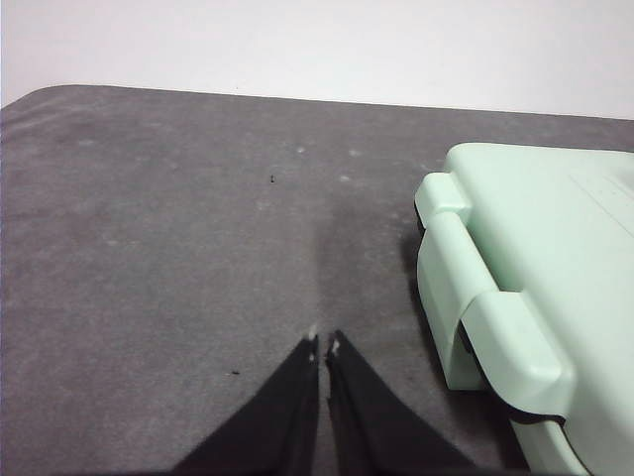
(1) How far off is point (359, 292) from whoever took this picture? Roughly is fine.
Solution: about 318 mm
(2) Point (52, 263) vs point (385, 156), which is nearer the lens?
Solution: point (52, 263)
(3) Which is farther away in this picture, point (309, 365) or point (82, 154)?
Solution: point (82, 154)
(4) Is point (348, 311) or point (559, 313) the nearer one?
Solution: point (559, 313)
